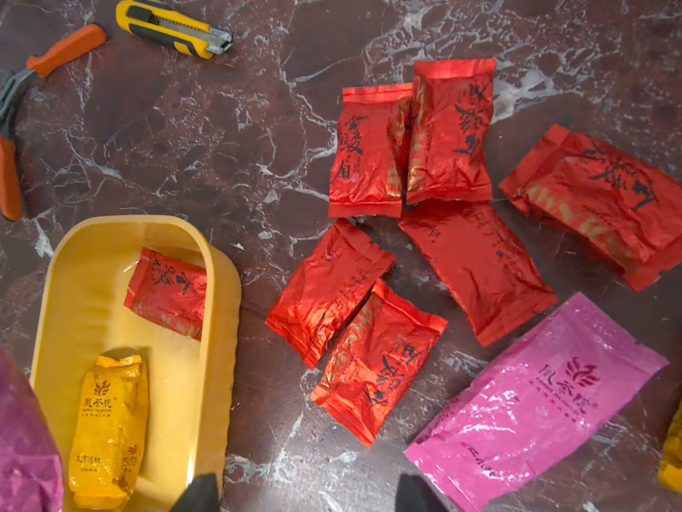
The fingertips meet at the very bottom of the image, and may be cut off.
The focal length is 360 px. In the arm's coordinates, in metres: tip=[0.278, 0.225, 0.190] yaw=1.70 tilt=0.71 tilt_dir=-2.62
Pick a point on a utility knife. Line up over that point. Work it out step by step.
Utility knife: pixel (172, 26)
Going straight down, the gripper lands at: (378, 414)
Gap right in the image ≈ -0.194 m
Gap up in the image ≈ 0.340 m
Image right, in the arm's axes = (cos(yaw), sin(yaw)) = (cos(1.70), sin(1.70)) = (-0.129, 0.992)
Image up, in the arm's axes = (-sin(yaw), cos(yaw)) = (-0.992, -0.129)
Move = gap right × image right + gap up × image up = -0.194 × (-0.129, 0.992) + 0.340 × (-0.992, -0.129) = (-0.312, -0.236) m
Target = tip + move = (0.278, 0.225) + (-0.312, -0.236) = (-0.034, -0.011) m
Distance to move = √((-0.312)² + (-0.236)²) = 0.391 m
Already lined up (within 0.02 m)? 0.391 ≥ 0.02, so no
